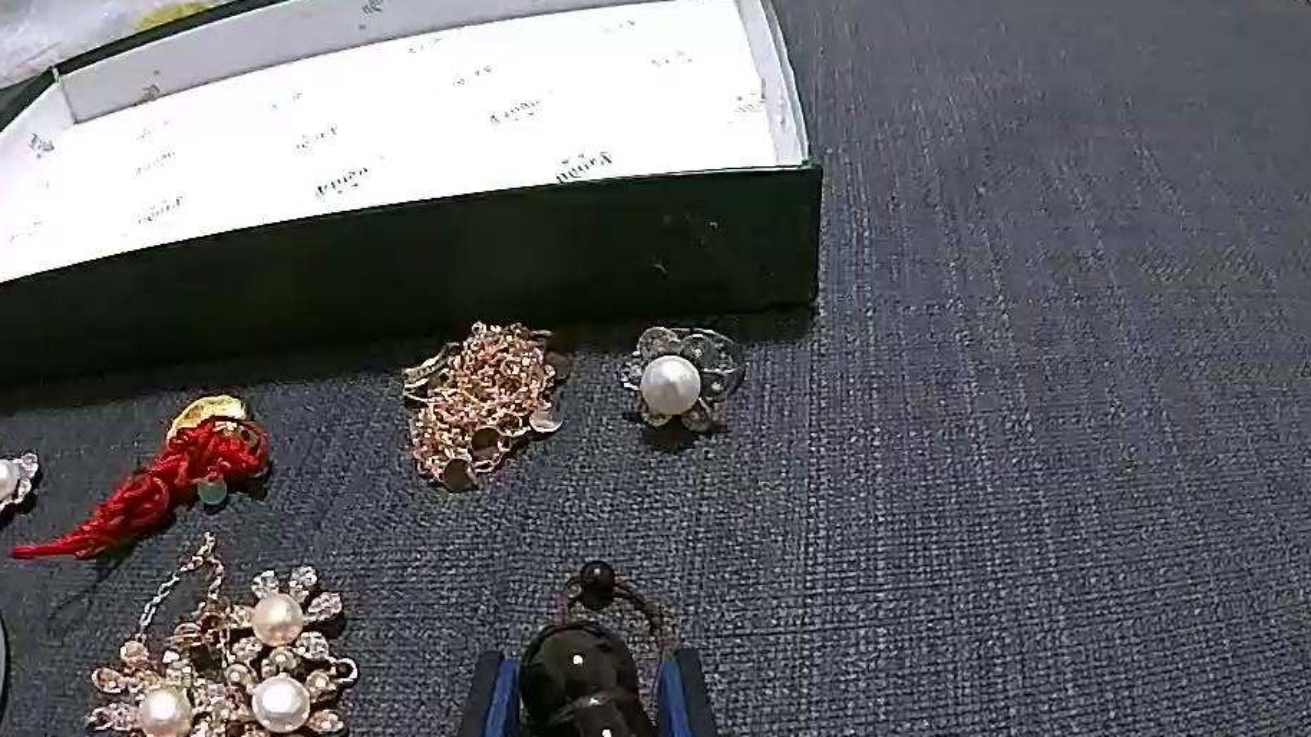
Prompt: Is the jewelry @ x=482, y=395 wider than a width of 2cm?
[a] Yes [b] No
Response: a

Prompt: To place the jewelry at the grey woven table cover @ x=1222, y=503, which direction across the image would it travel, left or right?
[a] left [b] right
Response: b

